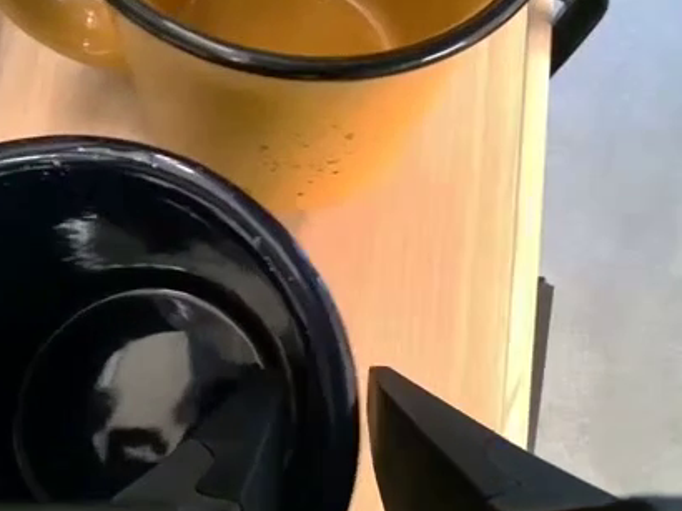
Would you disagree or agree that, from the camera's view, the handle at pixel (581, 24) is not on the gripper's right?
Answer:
disagree
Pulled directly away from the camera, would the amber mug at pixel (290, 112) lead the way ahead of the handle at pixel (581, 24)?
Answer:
no
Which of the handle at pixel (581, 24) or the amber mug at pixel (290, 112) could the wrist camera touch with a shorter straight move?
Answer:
the amber mug
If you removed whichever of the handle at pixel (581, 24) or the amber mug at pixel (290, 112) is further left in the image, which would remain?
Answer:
the handle
